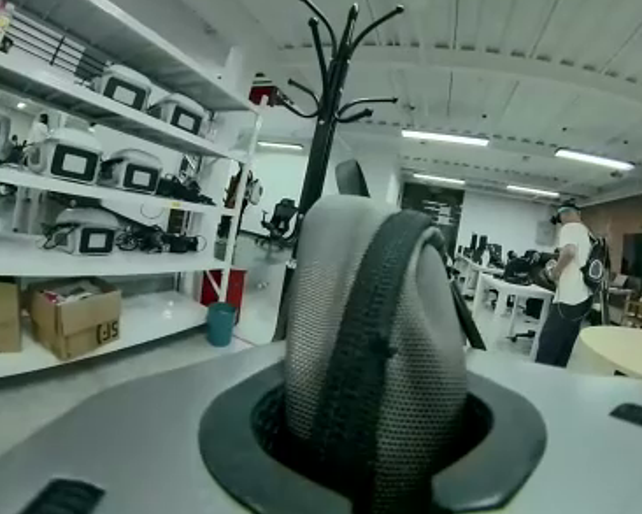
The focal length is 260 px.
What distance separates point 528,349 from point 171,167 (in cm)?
507.8

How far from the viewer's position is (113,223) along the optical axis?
138.6 centimetres

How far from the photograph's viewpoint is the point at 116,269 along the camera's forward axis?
128.8 centimetres

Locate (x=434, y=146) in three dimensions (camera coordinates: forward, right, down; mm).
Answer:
(4088, 1983, -1921)

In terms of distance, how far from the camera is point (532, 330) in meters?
2.637

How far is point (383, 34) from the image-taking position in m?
1.817

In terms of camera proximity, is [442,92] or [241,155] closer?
[241,155]

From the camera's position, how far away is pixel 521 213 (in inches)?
162.55

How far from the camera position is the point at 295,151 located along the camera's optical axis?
4.686 metres

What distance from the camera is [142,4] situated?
4.652ft

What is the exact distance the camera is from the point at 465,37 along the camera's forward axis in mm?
1542

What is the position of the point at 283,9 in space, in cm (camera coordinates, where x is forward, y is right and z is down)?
(175.6, -42.1, -218.4)

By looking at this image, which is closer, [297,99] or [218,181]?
[218,181]

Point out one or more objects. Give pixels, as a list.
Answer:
- grey mesh strap (372,321)

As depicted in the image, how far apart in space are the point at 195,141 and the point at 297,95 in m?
2.282

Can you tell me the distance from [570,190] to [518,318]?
3.061m

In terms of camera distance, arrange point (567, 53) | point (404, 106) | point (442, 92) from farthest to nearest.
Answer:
point (404, 106) → point (442, 92) → point (567, 53)

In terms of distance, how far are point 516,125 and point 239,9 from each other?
365.0 cm
